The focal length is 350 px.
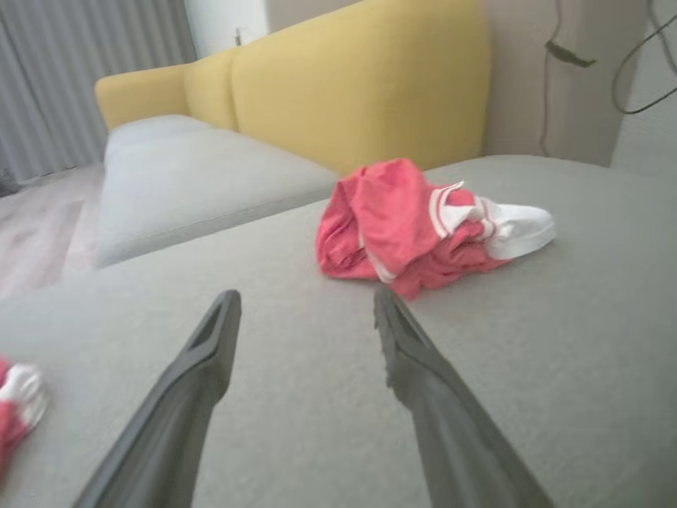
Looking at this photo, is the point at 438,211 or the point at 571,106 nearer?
the point at 438,211

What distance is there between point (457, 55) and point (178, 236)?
2.177 feet

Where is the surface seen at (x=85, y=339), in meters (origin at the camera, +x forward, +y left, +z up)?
(0.289, 0.231, -0.078)

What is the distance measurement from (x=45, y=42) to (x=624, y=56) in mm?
3757

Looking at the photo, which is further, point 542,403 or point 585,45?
point 585,45

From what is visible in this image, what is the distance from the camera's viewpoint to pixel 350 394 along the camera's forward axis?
233mm

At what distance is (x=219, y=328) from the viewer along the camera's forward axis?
0.087 metres

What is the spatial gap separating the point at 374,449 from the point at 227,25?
8.850ft

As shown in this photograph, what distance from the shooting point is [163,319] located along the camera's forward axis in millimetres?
304

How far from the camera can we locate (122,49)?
2887 millimetres

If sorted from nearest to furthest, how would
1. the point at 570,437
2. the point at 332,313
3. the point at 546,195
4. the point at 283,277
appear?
the point at 570,437, the point at 332,313, the point at 283,277, the point at 546,195

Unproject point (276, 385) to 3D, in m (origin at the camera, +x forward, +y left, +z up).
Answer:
(0.238, 0.044, -0.094)

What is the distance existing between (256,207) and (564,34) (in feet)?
2.173

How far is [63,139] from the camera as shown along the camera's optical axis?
287.3 cm

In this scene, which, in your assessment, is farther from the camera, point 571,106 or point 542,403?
point 571,106

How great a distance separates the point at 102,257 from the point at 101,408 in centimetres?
47.0

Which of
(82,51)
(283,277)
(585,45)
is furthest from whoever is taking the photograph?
(82,51)

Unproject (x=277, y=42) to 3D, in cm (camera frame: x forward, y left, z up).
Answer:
(108.8, 19.2, 66.4)

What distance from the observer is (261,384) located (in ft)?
0.785

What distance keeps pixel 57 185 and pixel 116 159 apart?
185.5cm

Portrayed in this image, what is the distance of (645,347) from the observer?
0.898 feet

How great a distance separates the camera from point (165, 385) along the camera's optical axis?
70 millimetres

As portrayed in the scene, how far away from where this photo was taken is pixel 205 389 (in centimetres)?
7.6
